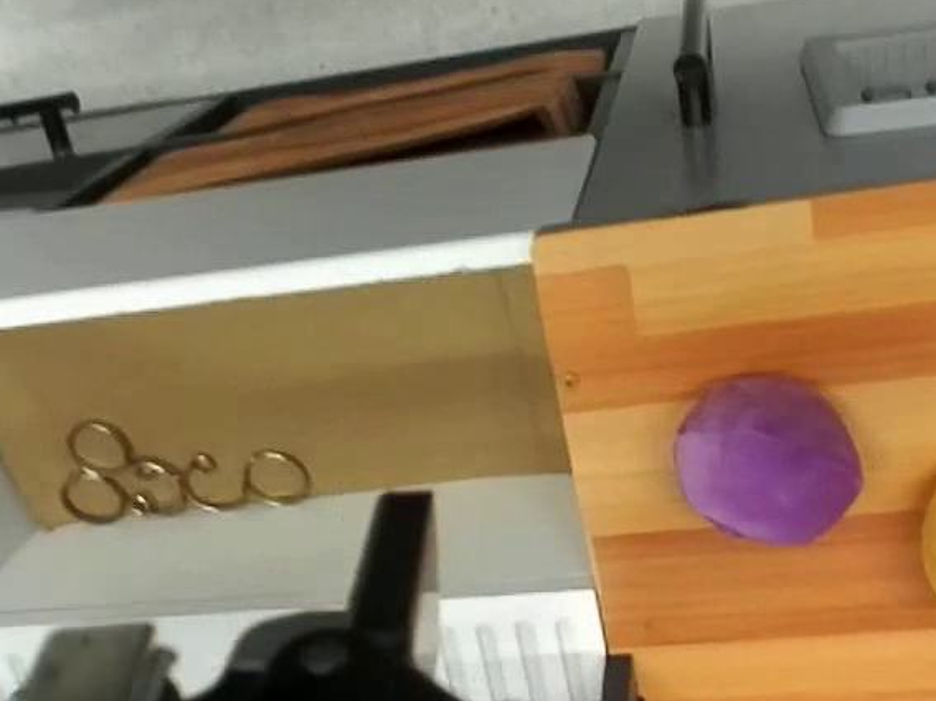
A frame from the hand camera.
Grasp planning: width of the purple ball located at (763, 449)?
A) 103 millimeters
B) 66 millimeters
B

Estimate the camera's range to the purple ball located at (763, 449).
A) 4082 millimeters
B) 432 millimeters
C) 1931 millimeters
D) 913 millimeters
B

